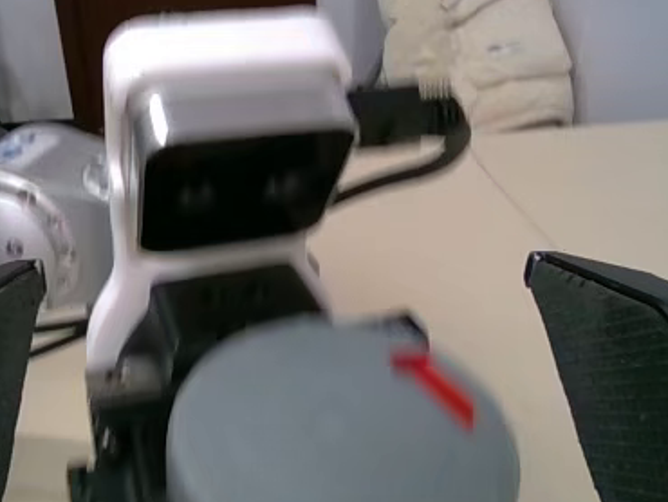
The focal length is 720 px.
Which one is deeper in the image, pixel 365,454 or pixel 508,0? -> pixel 508,0
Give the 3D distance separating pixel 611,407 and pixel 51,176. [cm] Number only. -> 20
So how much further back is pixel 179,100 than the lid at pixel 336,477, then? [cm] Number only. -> 3
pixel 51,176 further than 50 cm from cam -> No.
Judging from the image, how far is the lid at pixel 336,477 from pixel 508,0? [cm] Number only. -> 115
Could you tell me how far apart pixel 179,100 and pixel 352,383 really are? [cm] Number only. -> 6
